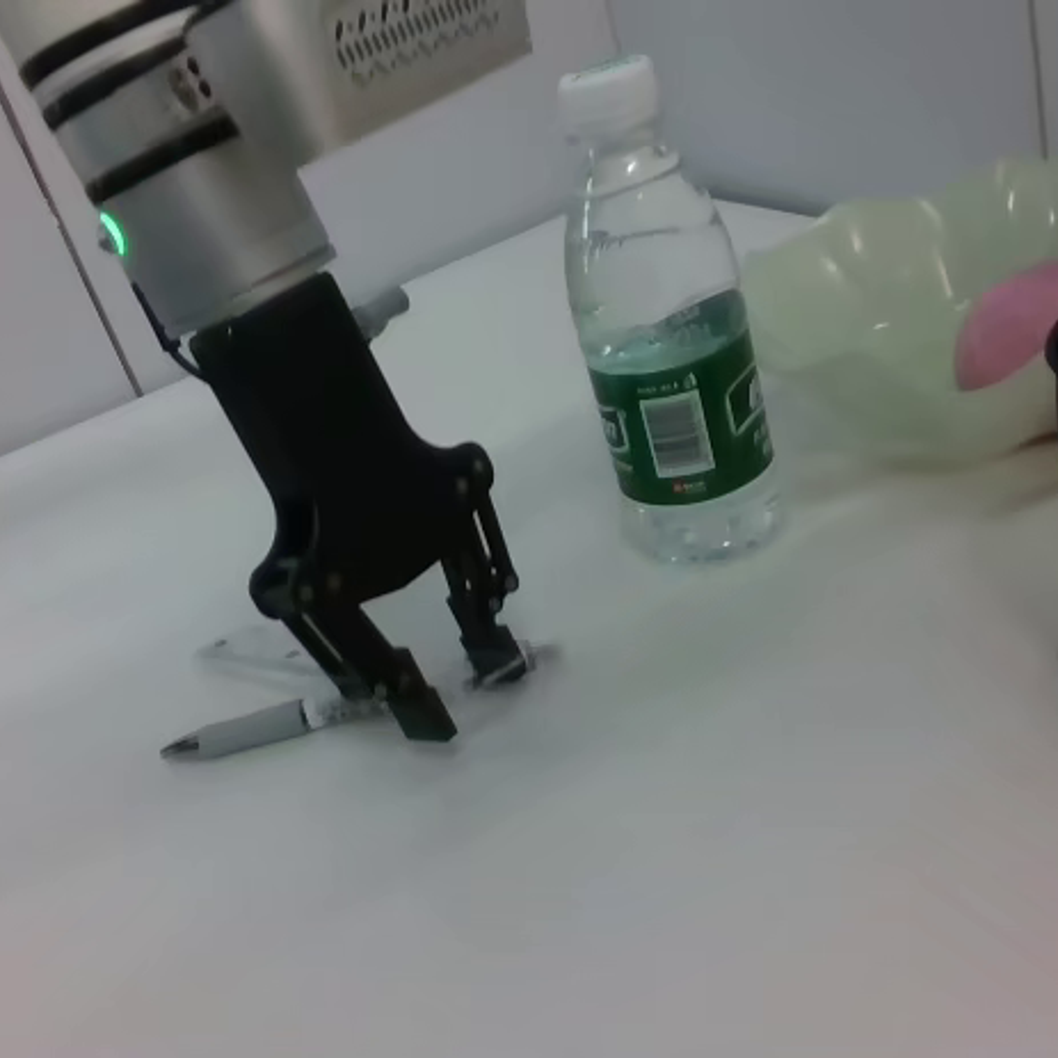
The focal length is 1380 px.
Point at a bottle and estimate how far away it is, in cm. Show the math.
Position in the image: (675, 343)
Edges: (608, 62), (708, 558)
Span in pixels = sqrt((708 - 608)**2 + (558 - 62)**2) = 506 px
Real span ~ 17.9 cm
Depth = focal length * real span / span in pixels = 1380 * 17.9 / 506 = 48.8 cm
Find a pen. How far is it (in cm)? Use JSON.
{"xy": [254, 730], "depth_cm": 49.3}
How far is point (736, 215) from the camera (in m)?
0.876
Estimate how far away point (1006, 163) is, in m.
0.631
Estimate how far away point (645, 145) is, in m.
0.455
